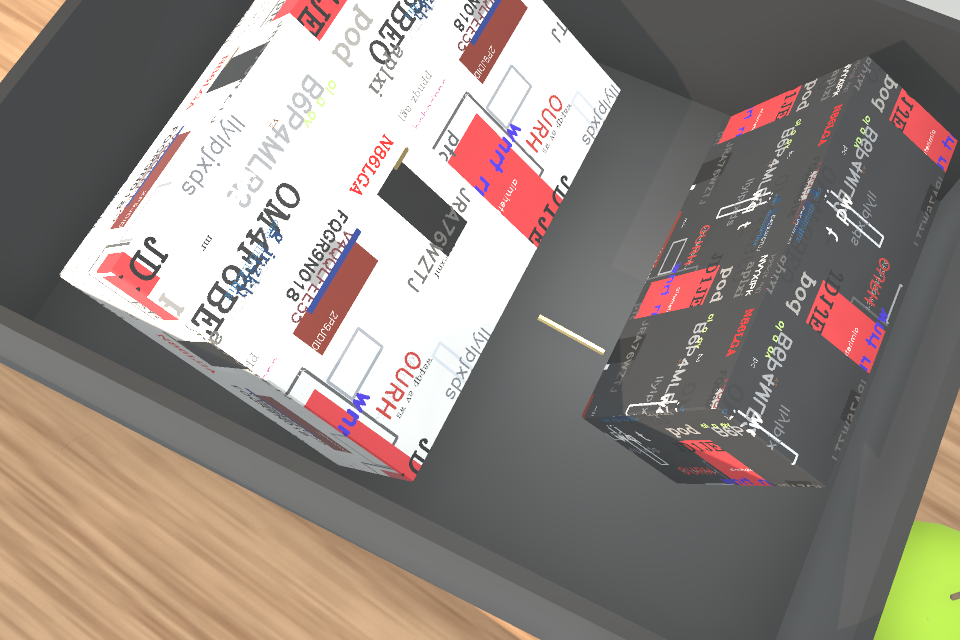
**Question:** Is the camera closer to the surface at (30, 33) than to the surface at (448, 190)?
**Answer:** no

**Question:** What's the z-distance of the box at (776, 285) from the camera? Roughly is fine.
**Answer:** approximately 41 cm

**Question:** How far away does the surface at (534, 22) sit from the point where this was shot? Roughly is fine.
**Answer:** approximately 49 cm

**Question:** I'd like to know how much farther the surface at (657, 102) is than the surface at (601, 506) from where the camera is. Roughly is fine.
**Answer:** approximately 8 cm

